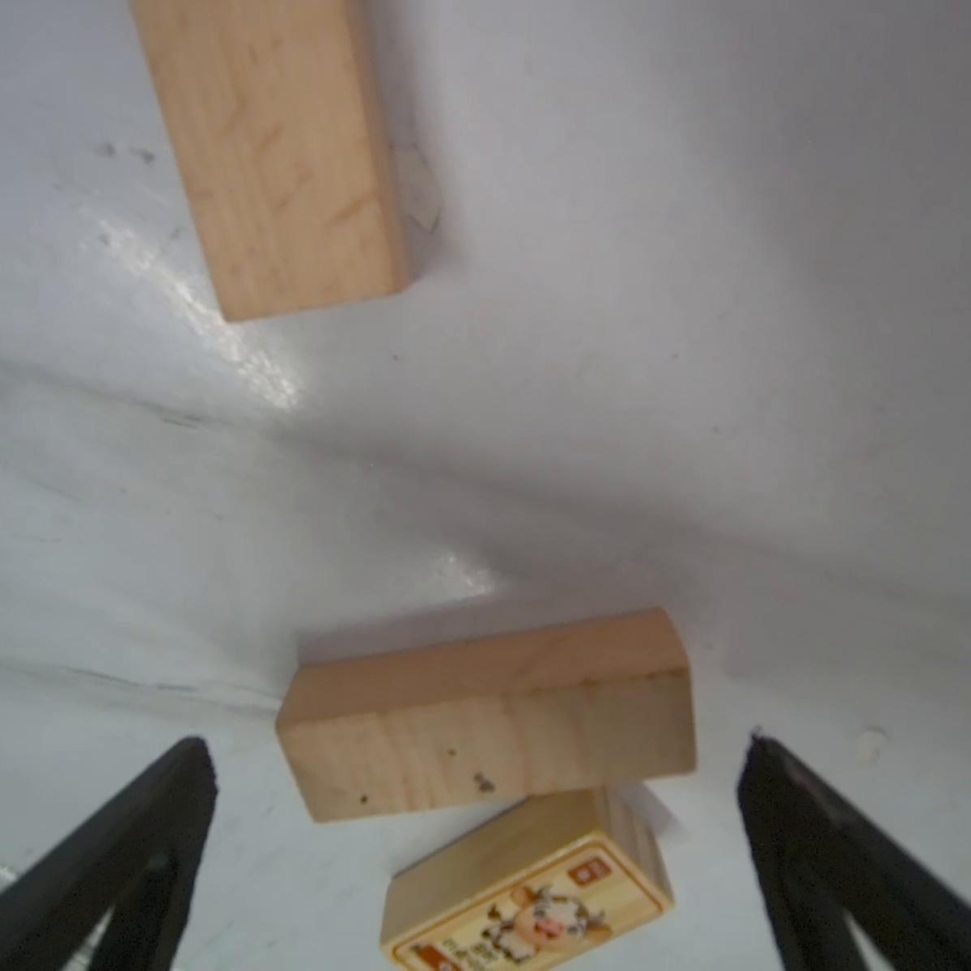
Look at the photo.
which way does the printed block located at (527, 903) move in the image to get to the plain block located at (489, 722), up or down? up
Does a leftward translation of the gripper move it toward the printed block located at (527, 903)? Nope
